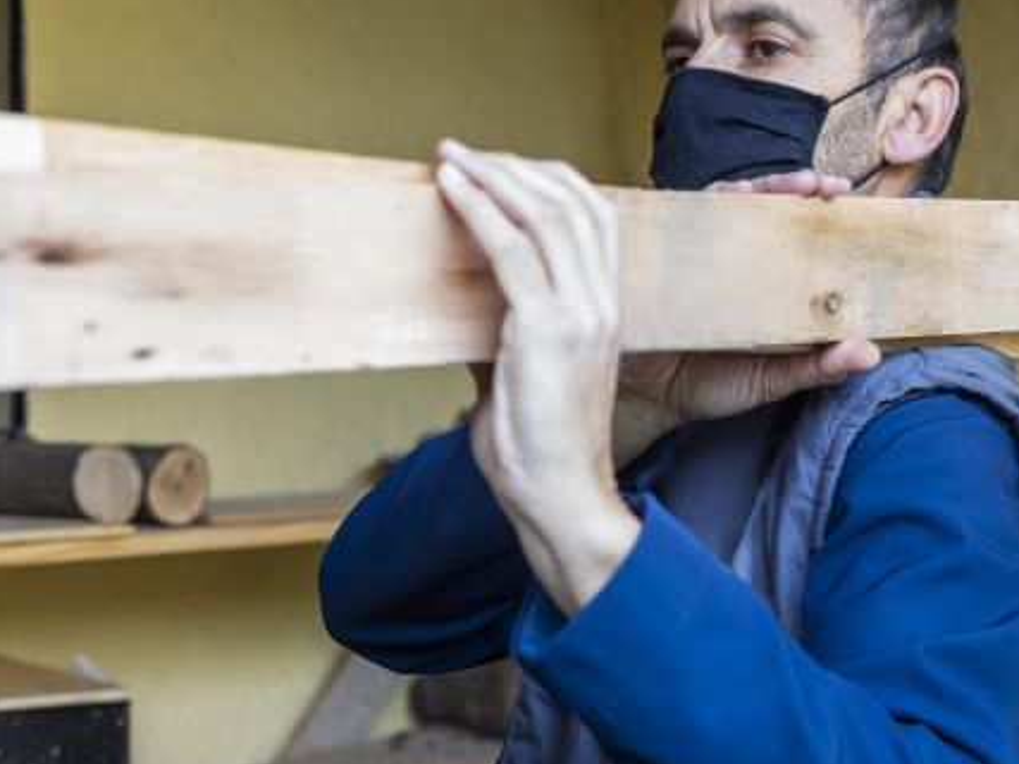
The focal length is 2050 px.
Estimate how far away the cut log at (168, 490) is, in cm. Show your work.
Edge pixels: (126, 446), (203, 515)
Actual size ≈ 16.0 cm
Apparent size = √((203 − 126)² + (515 − 446)²) = 103 px
Depth = focal length × actual size ÷ apparent size = 2050 × 16.0 ÷ 103 = 318.4 cm
